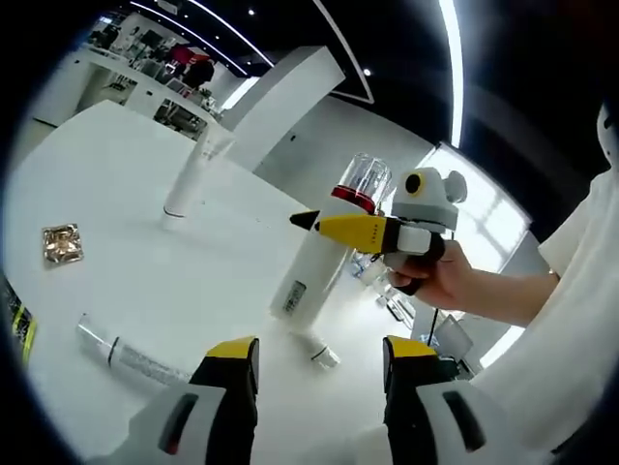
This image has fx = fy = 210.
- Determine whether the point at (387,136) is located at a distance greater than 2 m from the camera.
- yes
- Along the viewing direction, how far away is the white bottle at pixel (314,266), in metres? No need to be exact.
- 0.15 m or so.
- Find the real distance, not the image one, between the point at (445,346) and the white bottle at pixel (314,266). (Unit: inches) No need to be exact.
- I get 77 in.
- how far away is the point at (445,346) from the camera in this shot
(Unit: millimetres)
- Roughly 1432 mm from the viewpoint.
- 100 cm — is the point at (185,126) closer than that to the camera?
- no
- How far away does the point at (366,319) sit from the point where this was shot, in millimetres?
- It's about 634 mm away.
